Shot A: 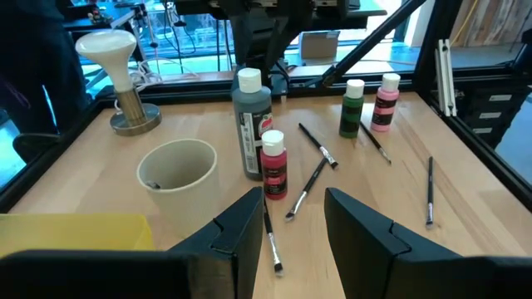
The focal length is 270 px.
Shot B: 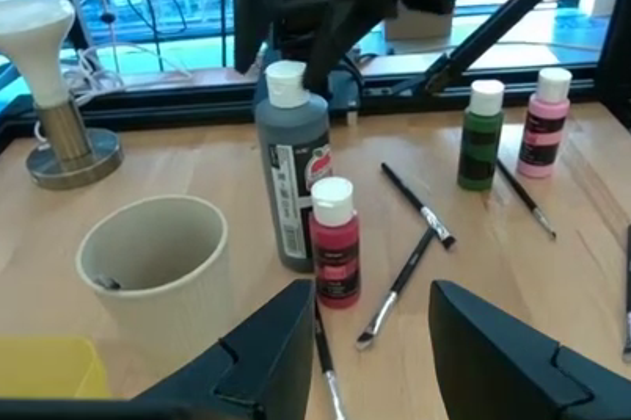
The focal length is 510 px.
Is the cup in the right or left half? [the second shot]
Left.
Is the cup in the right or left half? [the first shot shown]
Left.
